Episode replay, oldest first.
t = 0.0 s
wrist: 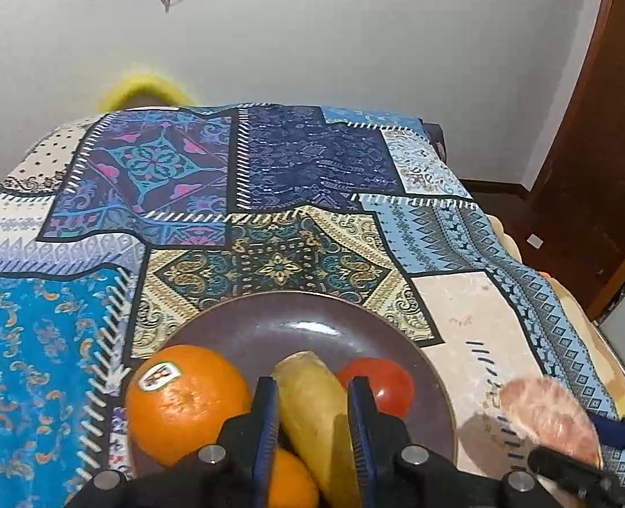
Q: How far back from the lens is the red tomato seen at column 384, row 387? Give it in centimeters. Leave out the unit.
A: 17
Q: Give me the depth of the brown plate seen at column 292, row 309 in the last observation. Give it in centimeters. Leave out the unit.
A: 25
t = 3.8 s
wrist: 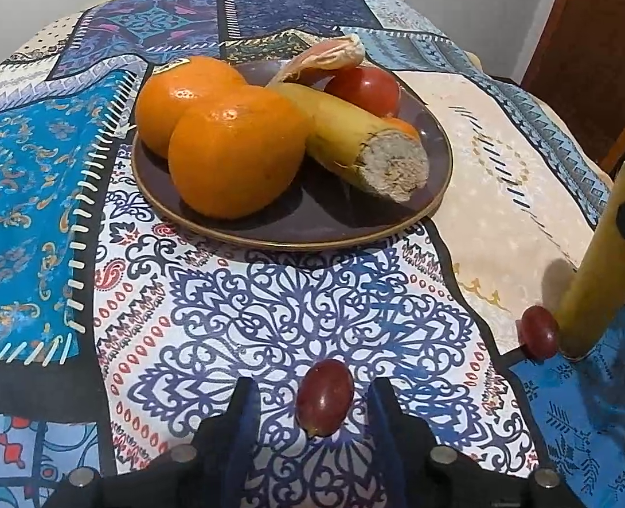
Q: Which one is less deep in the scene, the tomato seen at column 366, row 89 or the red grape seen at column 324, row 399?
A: red grape
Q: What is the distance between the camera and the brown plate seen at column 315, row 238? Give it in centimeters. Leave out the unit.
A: 16
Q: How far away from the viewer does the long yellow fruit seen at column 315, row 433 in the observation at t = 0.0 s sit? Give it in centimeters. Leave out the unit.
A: 14
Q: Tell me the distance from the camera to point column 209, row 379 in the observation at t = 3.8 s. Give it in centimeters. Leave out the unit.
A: 12
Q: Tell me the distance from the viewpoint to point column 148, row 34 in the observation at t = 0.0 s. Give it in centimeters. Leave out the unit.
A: 89
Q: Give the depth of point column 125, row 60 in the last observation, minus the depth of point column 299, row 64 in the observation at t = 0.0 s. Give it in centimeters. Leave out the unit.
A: -88
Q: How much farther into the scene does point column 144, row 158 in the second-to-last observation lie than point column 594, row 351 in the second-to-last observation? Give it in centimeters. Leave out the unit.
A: 10
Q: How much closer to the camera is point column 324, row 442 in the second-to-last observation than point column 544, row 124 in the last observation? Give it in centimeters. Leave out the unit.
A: 18
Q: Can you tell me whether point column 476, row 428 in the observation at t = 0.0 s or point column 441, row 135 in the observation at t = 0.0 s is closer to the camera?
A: point column 476, row 428 in the observation at t = 0.0 s
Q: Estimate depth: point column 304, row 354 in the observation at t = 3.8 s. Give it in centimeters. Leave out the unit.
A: 13
